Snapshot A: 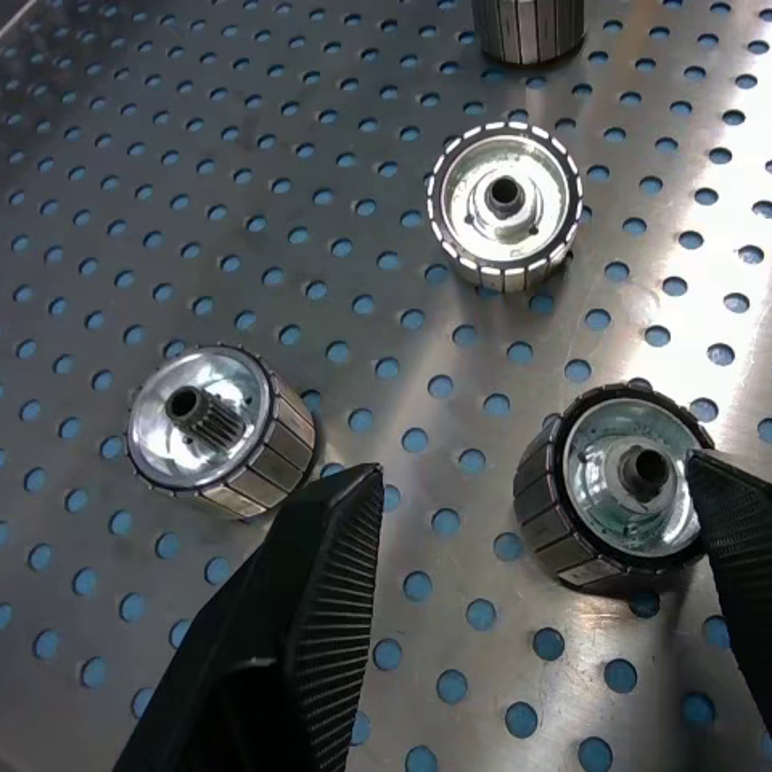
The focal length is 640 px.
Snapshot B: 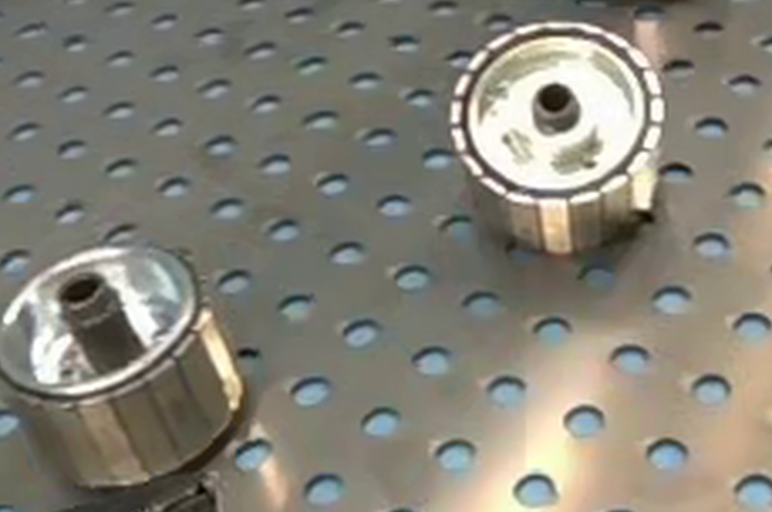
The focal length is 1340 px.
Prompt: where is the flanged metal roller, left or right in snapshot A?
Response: left

